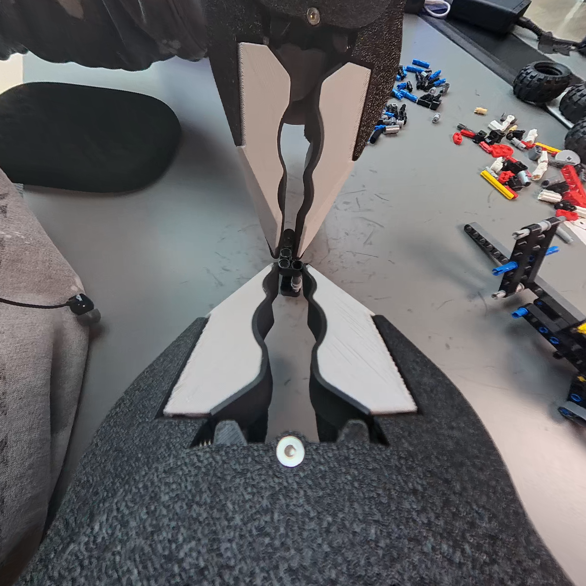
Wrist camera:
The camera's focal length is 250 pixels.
Next, the distance between the surface at column 421, row 301 and the table seen at column 164, row 241. Report lengths in inches. Round it. Format: JSON
Answer: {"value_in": 8}
Give the depth of the table seen at column 164, row 241 relative to the camera. Report lengths in inches. Round it. Format: JSON
Answer: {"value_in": 8}
The surface at column 424, row 16 is how far from the camera, in inches? Round it. Format: JSON
Answer: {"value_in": 16}
camera to the surface at column 566, row 293 longer than camera to the surface at column 210, row 327? Format: JSON
Answer: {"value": true}
Say the depth of the surface at column 157, row 279. Report lengths in inches. Round it. Format: JSON
Answer: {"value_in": 7}
